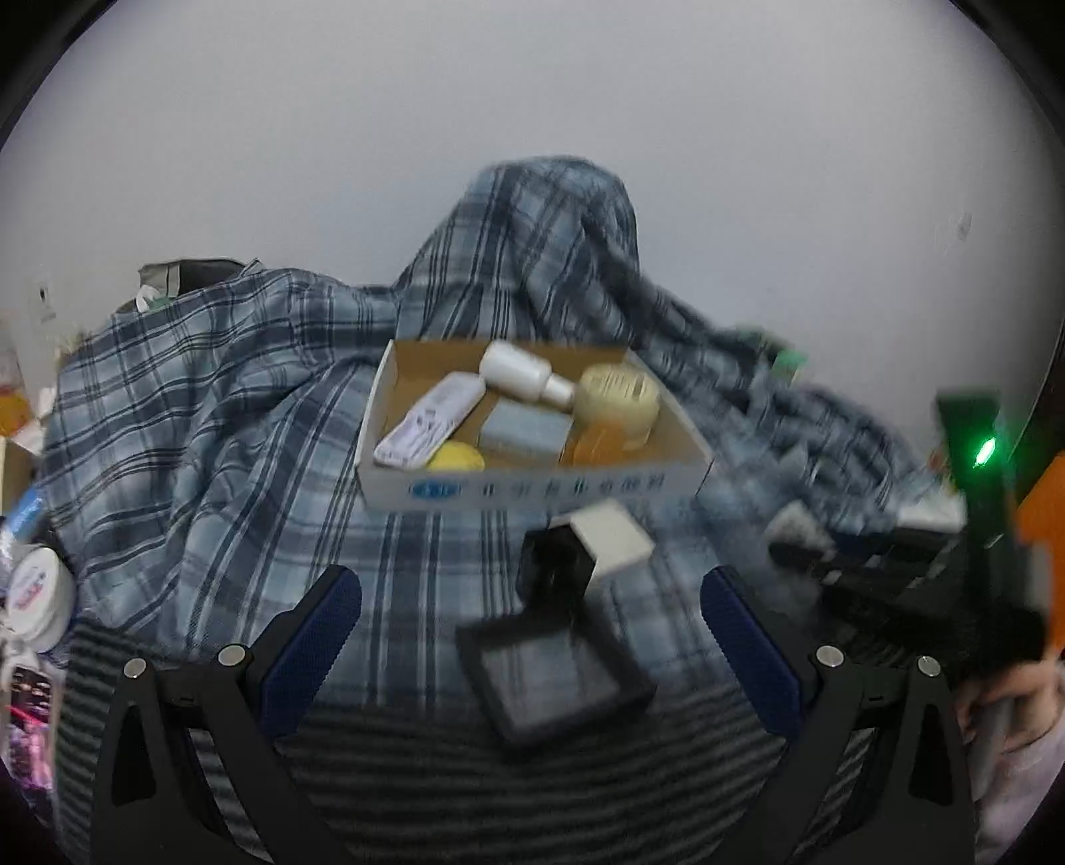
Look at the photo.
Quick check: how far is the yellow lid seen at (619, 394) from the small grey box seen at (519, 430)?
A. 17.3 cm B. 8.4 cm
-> B.
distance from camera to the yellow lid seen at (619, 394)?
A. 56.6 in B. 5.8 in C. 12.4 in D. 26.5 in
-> C.
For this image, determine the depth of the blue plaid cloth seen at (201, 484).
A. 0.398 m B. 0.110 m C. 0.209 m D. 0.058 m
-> C.
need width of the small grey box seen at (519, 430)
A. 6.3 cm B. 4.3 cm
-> A.
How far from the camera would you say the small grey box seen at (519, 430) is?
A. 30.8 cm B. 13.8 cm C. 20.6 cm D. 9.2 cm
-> A.
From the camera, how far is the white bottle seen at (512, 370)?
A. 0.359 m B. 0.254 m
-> A.
